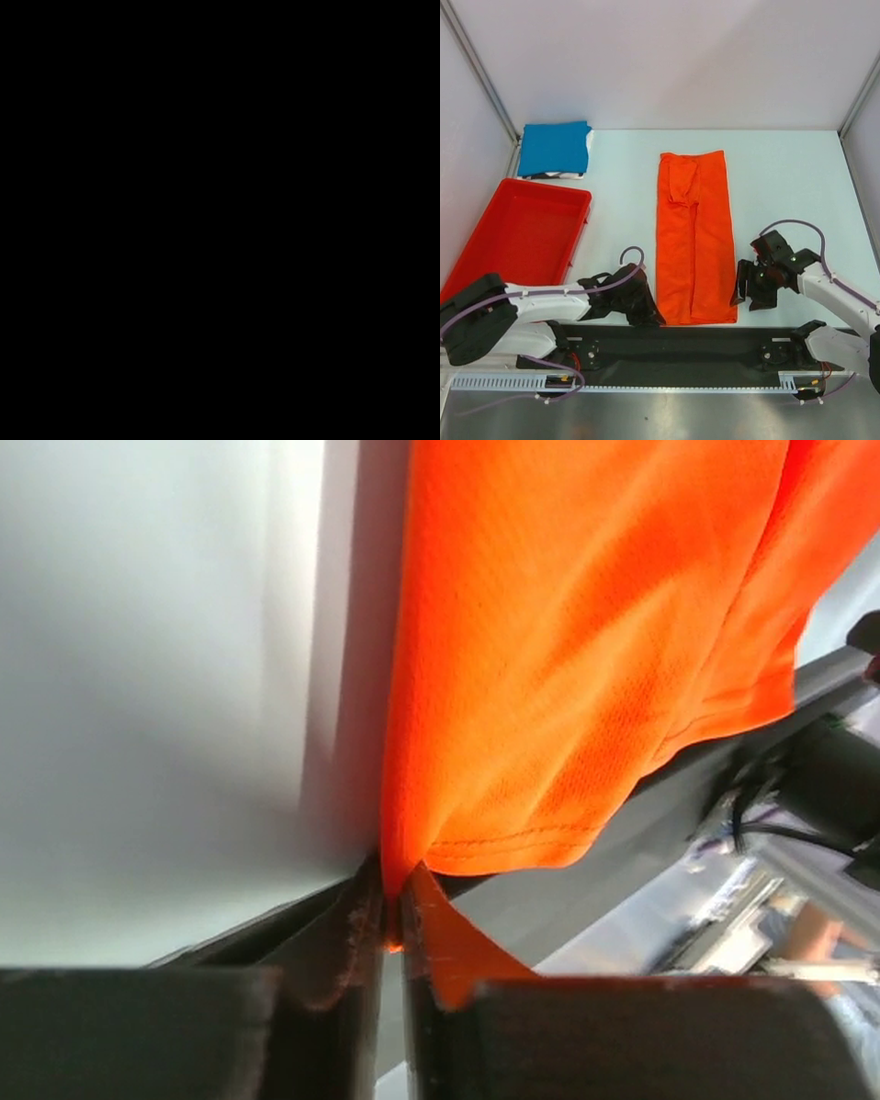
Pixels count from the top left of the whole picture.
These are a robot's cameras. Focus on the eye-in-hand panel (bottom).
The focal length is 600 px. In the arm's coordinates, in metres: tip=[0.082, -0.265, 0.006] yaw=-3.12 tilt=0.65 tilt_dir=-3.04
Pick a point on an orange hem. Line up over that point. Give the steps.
Orange hem: pixel (513, 809)
Spot straight below the gripper: (384, 862)
Offset right in the image: about 0.039 m
Offset up in the image: about -0.003 m
Image right, in the arm's axes = (cos(yaw), sin(yaw)) = (cos(-3.12), sin(-3.12)) = (-1.000, -0.022)
Image up, in the arm's axes = (-sin(yaw), cos(yaw)) = (0.022, -1.000)
Move = offset right * image right + offset up * image up = 0.039 * (-1.000, -0.022) + (-0.003) * (0.022, -1.000) = (-0.039, 0.002) m
Target = tip + move = (0.082, -0.265) + (-0.039, 0.002) = (0.043, -0.263) m
Distance to move = sqrt((-0.039)^2 + 0.002^2) = 0.039 m
Lined up before the move (within 0.02 m)? 0.039 >= 0.02, so no
